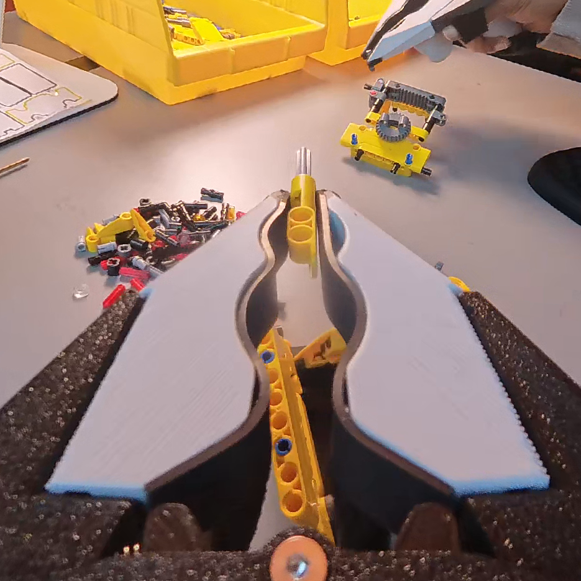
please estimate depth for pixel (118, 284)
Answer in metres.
It's about 0.282 metres away.
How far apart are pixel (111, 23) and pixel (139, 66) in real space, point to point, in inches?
The distance is about 1.7 inches.
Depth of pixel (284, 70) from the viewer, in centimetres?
It's about 52.5 centimetres away.
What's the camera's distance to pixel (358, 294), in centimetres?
The camera is 9.8 centimetres from pixel (358, 294).
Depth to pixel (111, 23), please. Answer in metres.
Pixel (111, 23) sits about 0.429 metres away.
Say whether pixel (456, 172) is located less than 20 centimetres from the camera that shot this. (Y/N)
N
